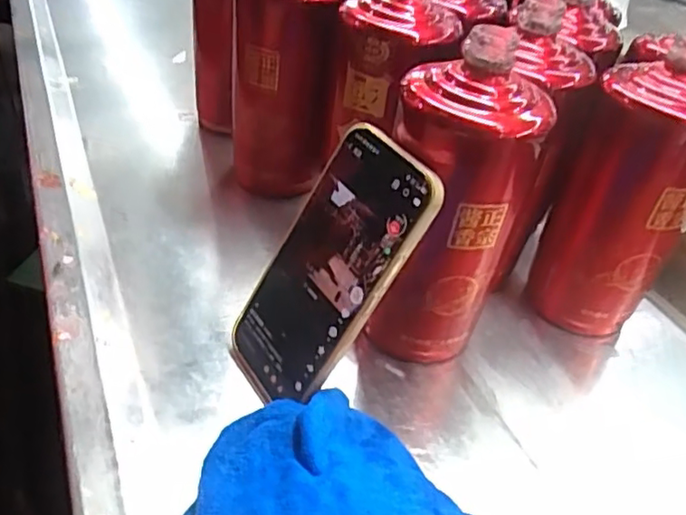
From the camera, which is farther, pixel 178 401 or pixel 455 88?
pixel 178 401

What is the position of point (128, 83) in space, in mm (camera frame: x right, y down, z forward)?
(-502, -405, 1477)

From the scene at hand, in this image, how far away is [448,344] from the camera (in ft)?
1.315

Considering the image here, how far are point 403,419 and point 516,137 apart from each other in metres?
0.174

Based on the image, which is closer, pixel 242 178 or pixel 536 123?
pixel 536 123

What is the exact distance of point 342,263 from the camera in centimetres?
34.5

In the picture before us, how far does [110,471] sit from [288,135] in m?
0.288

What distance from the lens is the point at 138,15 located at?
124.8 cm

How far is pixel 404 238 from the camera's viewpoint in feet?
1.043

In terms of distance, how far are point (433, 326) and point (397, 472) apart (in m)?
0.106

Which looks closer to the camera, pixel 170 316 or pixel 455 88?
pixel 455 88

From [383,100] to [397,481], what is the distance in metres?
0.254

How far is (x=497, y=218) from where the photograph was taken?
0.340 metres

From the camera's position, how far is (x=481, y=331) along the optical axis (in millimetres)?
444

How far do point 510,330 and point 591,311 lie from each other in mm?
55

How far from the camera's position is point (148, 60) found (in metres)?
1.382

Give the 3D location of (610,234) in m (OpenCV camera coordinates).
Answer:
(0.168, -0.014, 0.400)

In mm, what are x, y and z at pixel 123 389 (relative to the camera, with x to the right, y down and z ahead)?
(-127, 77, 364)

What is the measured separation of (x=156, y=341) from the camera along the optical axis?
1.309 feet

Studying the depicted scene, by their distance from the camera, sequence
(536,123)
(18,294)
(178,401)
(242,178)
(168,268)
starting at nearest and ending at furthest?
(536,123) < (178,401) < (168,268) < (242,178) < (18,294)

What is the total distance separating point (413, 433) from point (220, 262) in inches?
7.68

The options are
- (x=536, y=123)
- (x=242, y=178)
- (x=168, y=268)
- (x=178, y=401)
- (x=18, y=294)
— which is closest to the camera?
(x=536, y=123)

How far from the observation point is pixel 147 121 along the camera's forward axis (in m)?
1.556
